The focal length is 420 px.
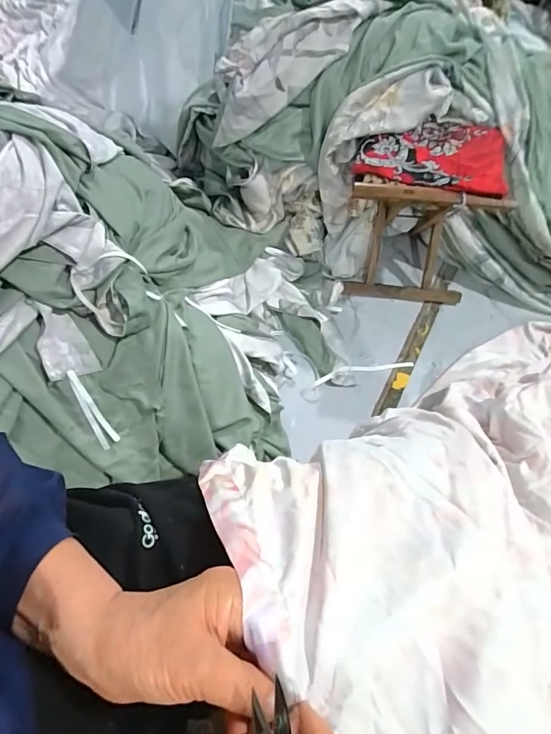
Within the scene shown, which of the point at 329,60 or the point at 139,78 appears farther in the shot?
the point at 139,78

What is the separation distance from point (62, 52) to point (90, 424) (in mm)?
1696

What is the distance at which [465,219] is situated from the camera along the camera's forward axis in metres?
1.081

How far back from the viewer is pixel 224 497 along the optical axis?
0.350 metres

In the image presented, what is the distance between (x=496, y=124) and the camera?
96.4cm

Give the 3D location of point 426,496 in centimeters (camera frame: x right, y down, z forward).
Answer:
(12.0, 10.2, 33.7)

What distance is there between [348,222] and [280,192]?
0.637 feet

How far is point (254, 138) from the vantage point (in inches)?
39.53

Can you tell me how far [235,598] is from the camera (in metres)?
0.253

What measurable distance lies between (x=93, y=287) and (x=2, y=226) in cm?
15.2

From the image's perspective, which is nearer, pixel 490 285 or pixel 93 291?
pixel 93 291

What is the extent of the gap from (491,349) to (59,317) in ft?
3.054

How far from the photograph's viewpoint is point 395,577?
0.945 ft

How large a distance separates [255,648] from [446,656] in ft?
0.425

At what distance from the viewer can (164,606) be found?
24.2 cm

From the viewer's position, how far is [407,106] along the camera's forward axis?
0.944 metres

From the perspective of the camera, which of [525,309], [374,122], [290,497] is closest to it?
[290,497]

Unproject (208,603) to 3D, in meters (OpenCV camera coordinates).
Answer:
(-0.039, 0.137, 0.245)

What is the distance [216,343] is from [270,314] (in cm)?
21.9

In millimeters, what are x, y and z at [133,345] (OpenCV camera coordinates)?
(-256, -39, 766)

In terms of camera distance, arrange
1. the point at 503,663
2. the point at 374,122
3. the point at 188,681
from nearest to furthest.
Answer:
1. the point at 188,681
2. the point at 503,663
3. the point at 374,122

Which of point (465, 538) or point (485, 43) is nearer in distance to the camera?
point (465, 538)

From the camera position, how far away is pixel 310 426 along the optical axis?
3.046 feet
